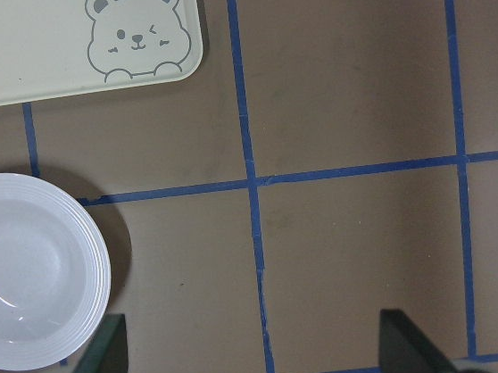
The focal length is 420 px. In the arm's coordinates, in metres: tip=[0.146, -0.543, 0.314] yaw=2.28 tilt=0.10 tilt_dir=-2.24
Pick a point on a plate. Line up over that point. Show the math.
Plate: at (22, 267)
Spot straight below the gripper: (236, 216)
Offset right in the image ~ -0.250 m
Offset up in the image ~ -0.054 m
Image right, in the arm's axes = (cos(yaw), sin(yaw)) = (cos(2.28), sin(2.28)) = (-0.651, 0.759)
Image up, in the arm's axes = (-sin(yaw), cos(yaw)) = (-0.759, -0.651)
Move = offset right * image right + offset up * image up = -0.250 * (-0.651, 0.759) + (-0.054) * (-0.759, -0.651) = (0.204, -0.155) m
Goal = tip + move = (0.146, -0.543) + (0.204, -0.155) = (0.350, -0.698) m
Distance to move = sqrt(0.204**2 + (-0.155)**2) = 0.256 m
Lined up before moving (within 0.02 m)? 0.256 >= 0.02, so no
